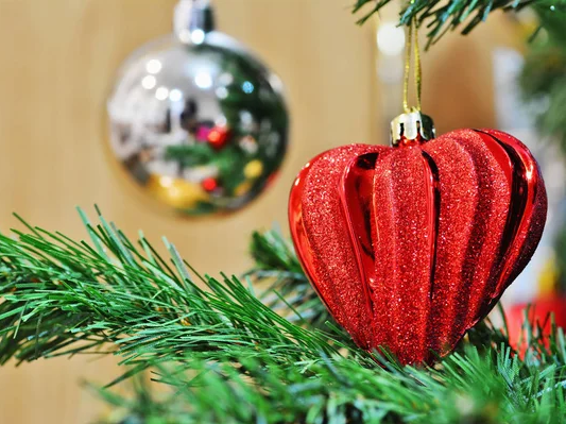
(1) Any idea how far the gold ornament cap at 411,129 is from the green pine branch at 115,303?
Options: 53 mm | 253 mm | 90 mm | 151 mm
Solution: 90 mm
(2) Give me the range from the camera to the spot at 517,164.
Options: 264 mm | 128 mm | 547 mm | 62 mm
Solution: 264 mm
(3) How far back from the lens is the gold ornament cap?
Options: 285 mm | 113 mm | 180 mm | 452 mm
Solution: 285 mm
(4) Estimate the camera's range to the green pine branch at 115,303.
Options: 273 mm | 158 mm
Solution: 273 mm
